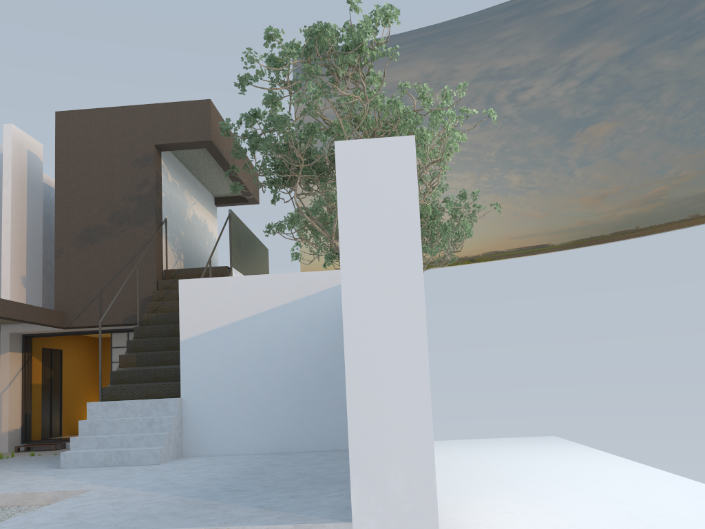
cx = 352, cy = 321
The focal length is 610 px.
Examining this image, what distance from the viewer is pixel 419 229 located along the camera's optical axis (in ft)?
11.8

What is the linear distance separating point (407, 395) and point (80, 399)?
36.3 ft

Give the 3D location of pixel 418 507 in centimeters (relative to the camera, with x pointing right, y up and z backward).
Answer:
(37, -105, -342)

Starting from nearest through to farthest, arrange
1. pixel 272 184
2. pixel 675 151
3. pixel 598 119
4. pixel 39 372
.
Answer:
pixel 272 184 < pixel 39 372 < pixel 675 151 < pixel 598 119

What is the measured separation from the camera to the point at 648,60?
17925 millimetres

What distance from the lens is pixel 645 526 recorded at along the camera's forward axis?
19.8 ft

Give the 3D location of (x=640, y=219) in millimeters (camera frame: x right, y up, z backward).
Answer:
(8489, 3021, -17908)

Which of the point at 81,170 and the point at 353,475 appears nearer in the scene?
the point at 353,475

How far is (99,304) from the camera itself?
33.1 ft

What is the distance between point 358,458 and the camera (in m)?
3.47

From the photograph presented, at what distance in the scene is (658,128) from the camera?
695 inches

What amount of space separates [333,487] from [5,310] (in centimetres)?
633

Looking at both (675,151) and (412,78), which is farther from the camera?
(412,78)

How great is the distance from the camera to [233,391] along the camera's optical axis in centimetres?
763

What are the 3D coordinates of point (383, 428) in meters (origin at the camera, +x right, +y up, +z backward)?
(0.18, -0.61, -3.48)

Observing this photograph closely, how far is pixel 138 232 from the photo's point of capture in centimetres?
1018

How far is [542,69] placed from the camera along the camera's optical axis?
20027mm

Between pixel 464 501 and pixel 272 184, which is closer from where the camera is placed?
pixel 464 501

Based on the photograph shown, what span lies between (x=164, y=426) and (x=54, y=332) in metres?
4.73

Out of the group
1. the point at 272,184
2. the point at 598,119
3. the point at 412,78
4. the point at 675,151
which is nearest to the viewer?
the point at 272,184

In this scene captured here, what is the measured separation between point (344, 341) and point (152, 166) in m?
8.00

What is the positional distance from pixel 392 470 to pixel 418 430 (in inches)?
10.6

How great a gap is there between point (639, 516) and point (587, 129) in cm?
1555
